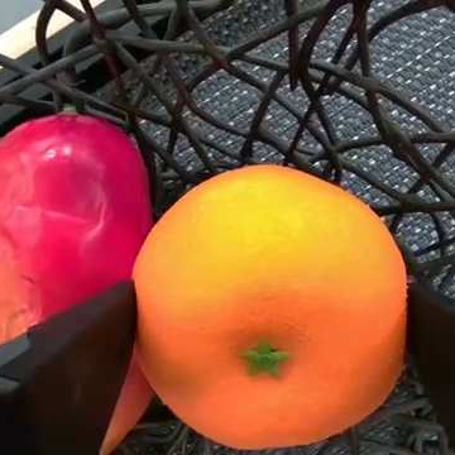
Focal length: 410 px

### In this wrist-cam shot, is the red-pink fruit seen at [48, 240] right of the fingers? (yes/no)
no

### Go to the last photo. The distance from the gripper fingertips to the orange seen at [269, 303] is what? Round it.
2 cm

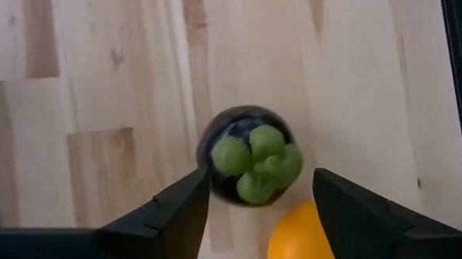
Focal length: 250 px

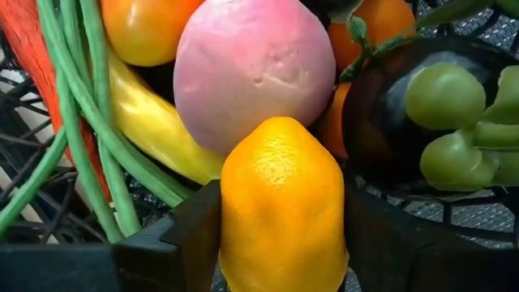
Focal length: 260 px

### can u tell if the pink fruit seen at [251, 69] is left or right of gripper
left

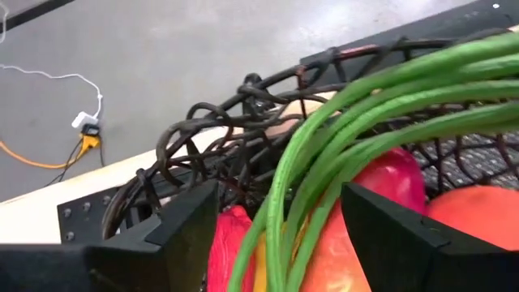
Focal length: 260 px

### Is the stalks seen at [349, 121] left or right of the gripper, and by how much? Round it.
right by 4 cm

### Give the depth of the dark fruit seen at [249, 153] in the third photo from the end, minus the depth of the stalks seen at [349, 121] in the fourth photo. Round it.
-3 cm

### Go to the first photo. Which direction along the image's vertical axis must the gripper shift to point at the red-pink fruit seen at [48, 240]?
up

